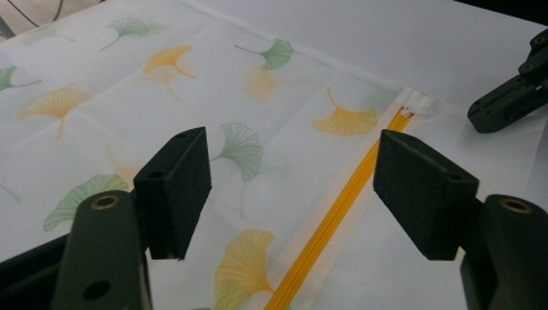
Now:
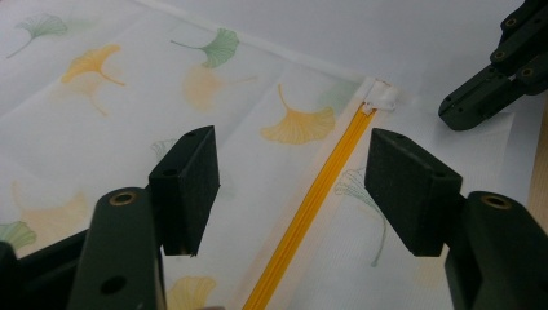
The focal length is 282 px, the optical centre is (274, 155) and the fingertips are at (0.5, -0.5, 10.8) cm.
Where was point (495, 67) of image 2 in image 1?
[523, 77]
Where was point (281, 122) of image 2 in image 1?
[330, 116]
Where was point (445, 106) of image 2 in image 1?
[474, 109]
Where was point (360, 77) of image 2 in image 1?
[400, 87]
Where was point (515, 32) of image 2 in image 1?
[542, 49]
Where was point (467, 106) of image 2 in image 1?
[494, 110]
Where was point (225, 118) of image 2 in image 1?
[281, 110]
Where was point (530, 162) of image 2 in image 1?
out of view
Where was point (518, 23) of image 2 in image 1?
[546, 42]
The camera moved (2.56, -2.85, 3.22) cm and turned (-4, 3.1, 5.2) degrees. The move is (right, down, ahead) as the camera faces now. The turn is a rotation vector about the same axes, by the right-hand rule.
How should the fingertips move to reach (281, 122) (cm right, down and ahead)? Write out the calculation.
Same point in image 1: (330, 116)
Lens distortion: small
Without the rotation = (330, 116) rotated by (4, -3.1, -5.2) degrees = (310, 92)
Disparity in y = 92 - 122 = -30 px
Pixels from centre = 92 - 155 = -63 px
Depth = (focal length · move down - pixels from centre · move ahead) / disparity = (282 · (-2.85) - (-63) · 3.22) / (-30) = (-803.7 - (-202.86)) / (-30) = -600.84 / (-30) = 20.0 cm
Right of the camera = (x - centre x) · depth / focal length = (281 - 274) · 20.0 / 282 = 0.5 cm
Down from the camera = (y - centre y) · depth / focal length = (122 - 155) · 20.0 / 282 = -2.3 cm
From the fingertips = (right, down, depth) - fingertips = (0.5, -2.3, 20.0) - (0.5, -0.5, 10.8) = (0.0, -1.8, 9.2) cm
Between the fingers? no
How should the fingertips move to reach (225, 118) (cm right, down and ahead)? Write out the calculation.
Same point in image 1: (281, 110)
Lens distortion: small
Without the rotation = (281, 110) rotated by (4, -3.1, -5.2) degrees = (261, 90)
Disparity in x = 261 - 225 = 36 px
Pixels from centre = 261 - 274 = -13 px
Depth = (focal length · move right - pixels from centre · move ahead) / disparity = (282 · 2.56 - (-13) · 3.22) / 36 = (721.92 - (-41.86)) / 36 = 763.78 / 36 = 21.2 cm
Right of the camera = (x - centre x) · depth / focal length = (225 - 274) · 21.2 / 282 = -3.7 cm
Down from the camera = (y - centre y) · depth / focal length = (118 - 155) · 21.2 / 282 = -2.8 cm
From the fingertips = (right, down, depth) - fingertips = (-3.7, -2.8, 21.2) - (0.5, -0.5, 10.8) = (-4.2, -2.3, 10.4) cm
Between the fingers? no
